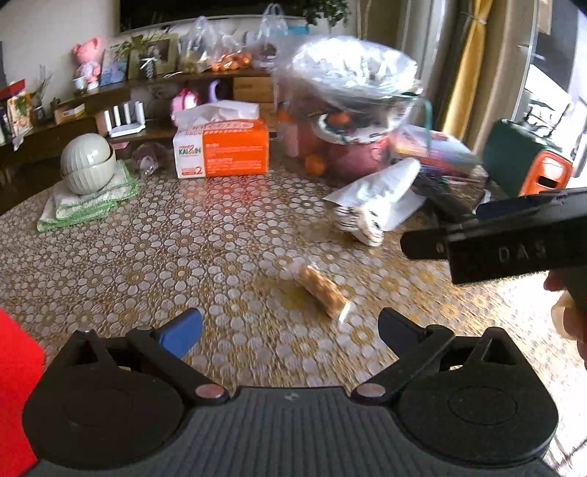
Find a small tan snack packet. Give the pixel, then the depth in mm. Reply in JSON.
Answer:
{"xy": [323, 290], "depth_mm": 229}

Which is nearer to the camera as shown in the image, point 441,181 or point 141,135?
point 441,181

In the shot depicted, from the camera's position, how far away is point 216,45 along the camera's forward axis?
117.5 cm

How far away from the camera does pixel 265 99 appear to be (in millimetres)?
1315

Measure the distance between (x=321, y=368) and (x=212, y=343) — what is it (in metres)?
0.086

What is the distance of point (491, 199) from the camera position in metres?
0.423

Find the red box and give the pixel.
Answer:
(14,366)

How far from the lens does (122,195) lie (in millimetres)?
330

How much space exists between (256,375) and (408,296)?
161 mm

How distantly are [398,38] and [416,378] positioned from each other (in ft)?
5.774

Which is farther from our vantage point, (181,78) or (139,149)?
(181,78)

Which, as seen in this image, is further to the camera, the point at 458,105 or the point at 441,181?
the point at 458,105

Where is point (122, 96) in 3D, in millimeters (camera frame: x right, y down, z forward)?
(-1030, -911, 1272)

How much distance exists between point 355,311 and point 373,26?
168.7 cm

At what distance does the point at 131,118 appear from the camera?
1.407 m

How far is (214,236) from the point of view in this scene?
0.291 m

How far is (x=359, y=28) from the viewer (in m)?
1.157

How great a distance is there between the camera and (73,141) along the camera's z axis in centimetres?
28.4

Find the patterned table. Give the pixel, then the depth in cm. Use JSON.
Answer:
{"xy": [183, 250], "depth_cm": 27.3}

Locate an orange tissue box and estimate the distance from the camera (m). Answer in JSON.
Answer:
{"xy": [223, 146], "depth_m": 0.347}

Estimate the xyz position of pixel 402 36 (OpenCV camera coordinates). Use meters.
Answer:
(0.636, -1.188, 1.132)
